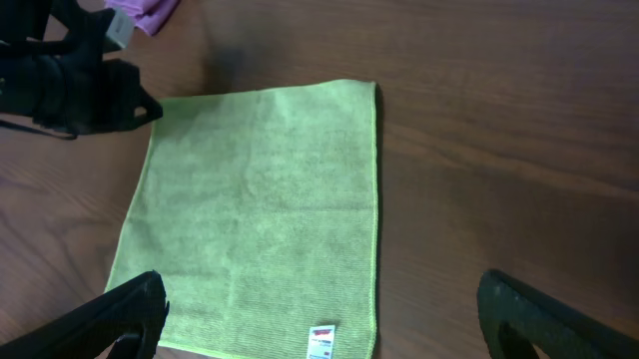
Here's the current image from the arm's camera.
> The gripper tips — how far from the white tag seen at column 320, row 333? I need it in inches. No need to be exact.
9
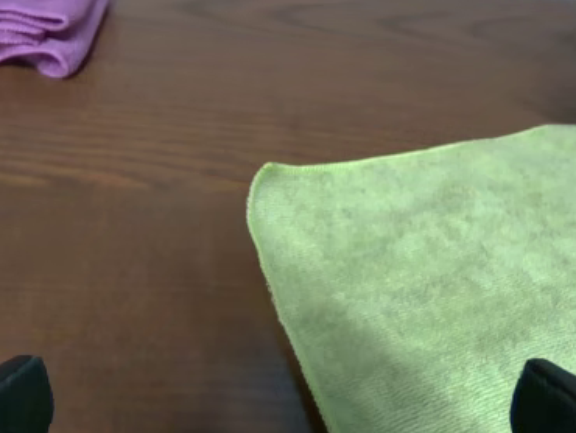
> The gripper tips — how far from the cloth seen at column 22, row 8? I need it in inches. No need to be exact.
15
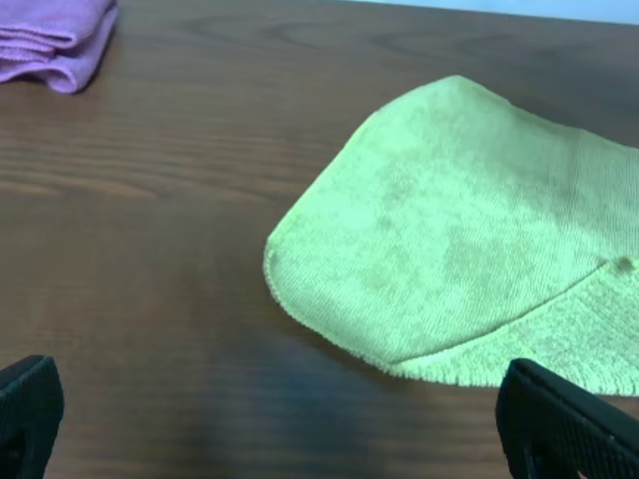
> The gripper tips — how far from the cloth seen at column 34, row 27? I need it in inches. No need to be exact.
15
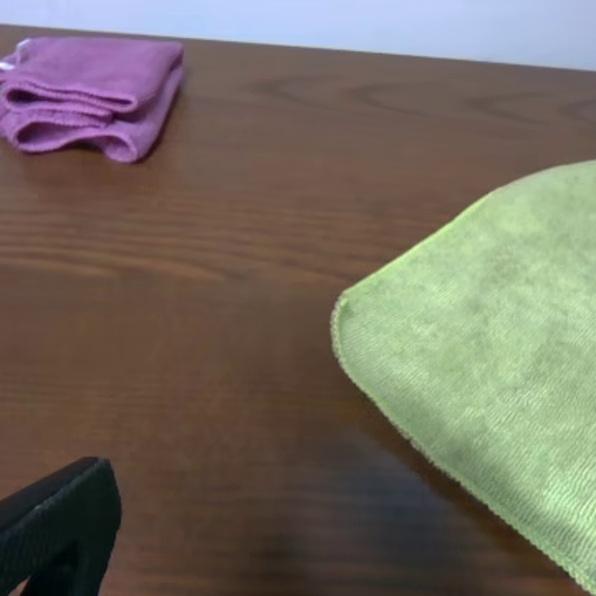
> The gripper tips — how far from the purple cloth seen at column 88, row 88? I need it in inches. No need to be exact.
15
